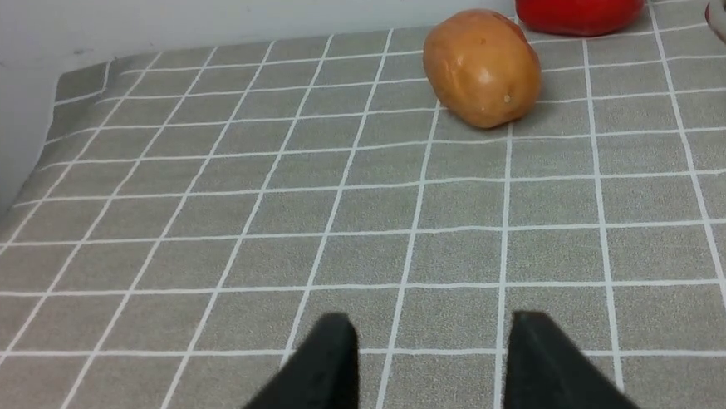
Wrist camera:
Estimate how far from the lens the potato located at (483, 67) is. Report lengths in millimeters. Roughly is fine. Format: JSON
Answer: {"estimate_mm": 404}
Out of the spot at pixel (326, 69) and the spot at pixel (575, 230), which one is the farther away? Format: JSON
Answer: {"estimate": "spot at pixel (326, 69)"}
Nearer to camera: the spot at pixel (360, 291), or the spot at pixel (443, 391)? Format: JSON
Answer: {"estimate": "spot at pixel (443, 391)"}
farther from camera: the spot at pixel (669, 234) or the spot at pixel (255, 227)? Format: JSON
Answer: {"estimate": "spot at pixel (255, 227)"}
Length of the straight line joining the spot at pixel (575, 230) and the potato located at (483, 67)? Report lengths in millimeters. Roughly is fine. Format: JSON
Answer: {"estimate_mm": 106}
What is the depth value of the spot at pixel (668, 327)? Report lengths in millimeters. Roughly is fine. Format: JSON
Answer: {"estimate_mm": 303}
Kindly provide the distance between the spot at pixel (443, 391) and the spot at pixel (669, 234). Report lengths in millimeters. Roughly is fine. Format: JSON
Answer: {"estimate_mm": 132}
